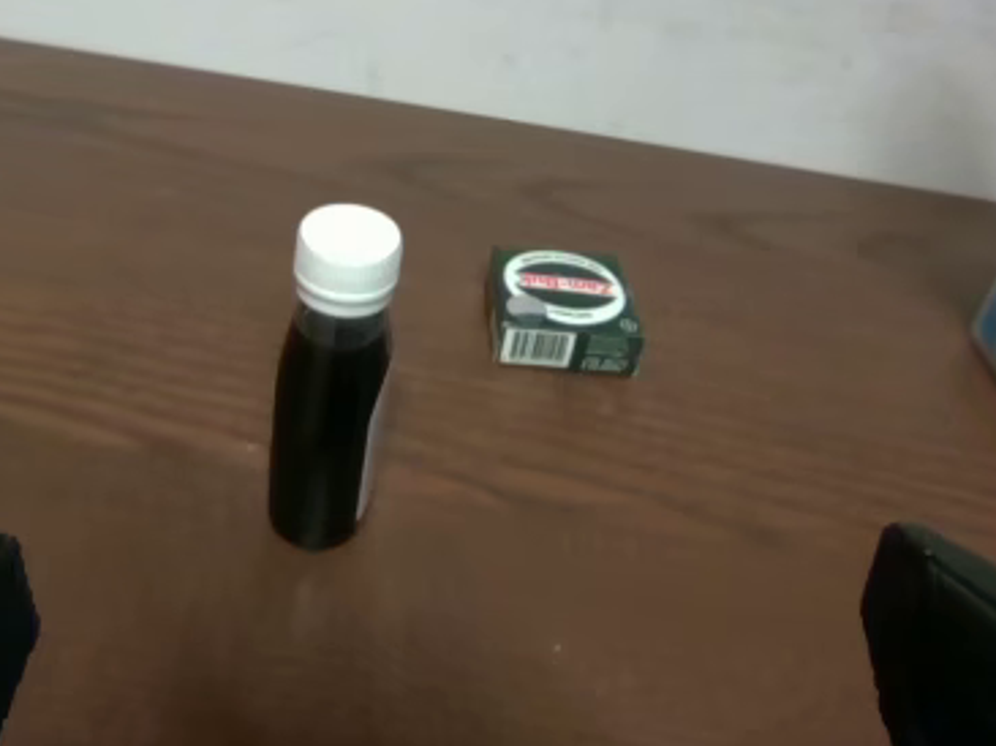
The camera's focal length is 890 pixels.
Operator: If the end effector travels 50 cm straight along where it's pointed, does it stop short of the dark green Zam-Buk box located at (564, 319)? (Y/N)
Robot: N
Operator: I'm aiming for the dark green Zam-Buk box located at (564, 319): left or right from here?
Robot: Right
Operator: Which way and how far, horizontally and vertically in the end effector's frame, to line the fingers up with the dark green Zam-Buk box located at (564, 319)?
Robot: Right by 5.8 cm and down by 11.7 cm
